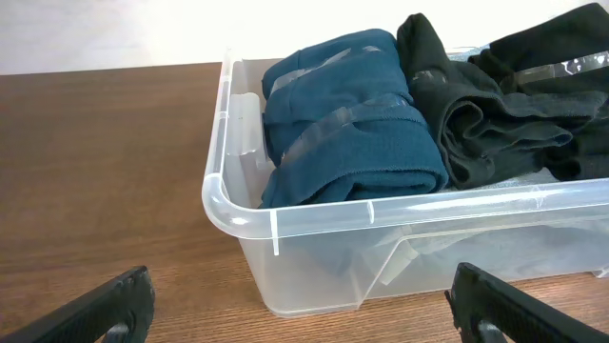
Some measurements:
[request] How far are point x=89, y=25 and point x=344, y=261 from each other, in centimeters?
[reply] Approximately 58.5 cm
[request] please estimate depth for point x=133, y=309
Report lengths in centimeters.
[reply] Approximately 8.4 cm
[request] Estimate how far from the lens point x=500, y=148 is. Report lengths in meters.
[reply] Approximately 0.203 m
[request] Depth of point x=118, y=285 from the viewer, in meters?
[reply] Approximately 0.078 m
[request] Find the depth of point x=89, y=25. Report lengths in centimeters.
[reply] Approximately 50.8 cm
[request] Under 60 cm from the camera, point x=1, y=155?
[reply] Yes
